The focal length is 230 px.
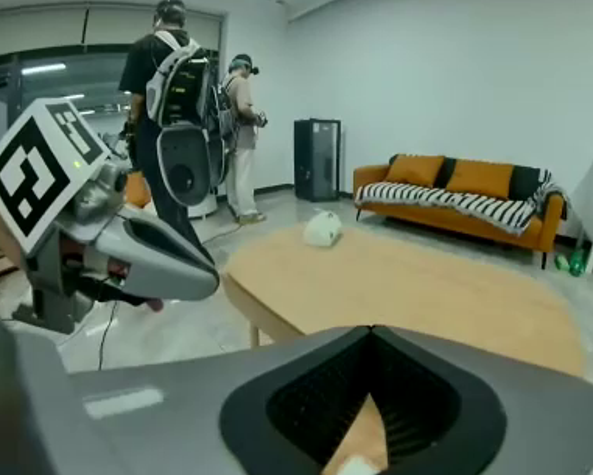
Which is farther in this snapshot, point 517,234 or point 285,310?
point 517,234

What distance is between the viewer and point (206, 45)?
2.62 m

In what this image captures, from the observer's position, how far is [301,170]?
2993 millimetres

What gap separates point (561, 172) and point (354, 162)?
218.7 cm

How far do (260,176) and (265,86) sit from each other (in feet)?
4.21

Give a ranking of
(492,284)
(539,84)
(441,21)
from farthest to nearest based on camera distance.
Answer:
(441,21), (539,84), (492,284)

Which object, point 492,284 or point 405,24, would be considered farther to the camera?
point 405,24

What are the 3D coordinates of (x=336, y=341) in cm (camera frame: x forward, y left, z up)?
(9.6, -1.5, -4.4)

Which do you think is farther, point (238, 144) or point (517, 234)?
point (238, 144)

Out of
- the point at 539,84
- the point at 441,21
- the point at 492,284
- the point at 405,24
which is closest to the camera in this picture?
the point at 492,284

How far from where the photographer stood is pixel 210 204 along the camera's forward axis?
277.4 centimetres

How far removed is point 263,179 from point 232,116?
1.48 meters

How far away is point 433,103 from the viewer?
171.2 centimetres

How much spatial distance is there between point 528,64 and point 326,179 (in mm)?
2453

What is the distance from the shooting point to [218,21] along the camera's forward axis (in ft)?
8.27

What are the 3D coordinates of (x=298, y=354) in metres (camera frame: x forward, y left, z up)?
(0.085, 0.001, -0.043)

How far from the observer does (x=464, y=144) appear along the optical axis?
5.285 feet

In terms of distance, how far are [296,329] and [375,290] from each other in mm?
207

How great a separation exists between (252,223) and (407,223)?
1525 mm

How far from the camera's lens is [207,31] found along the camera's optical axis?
2535mm

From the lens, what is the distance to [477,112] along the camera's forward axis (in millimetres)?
1426

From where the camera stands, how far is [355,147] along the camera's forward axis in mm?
2605

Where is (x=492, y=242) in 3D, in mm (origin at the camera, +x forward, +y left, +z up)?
(1441, -1530, -75)
